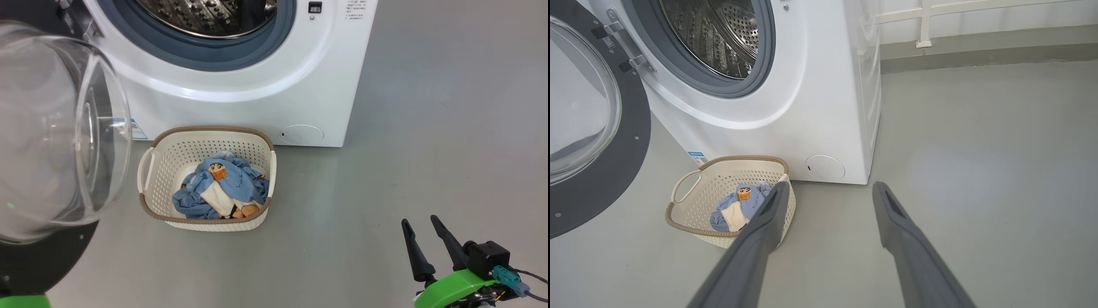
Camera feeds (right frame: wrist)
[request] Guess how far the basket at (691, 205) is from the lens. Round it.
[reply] 54 centimetres.
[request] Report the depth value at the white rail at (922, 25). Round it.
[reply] 94 centimetres.
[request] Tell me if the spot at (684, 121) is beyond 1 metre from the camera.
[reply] No.
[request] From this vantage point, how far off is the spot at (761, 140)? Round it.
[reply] 53 centimetres.
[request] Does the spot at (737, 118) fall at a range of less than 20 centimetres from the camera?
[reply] No.
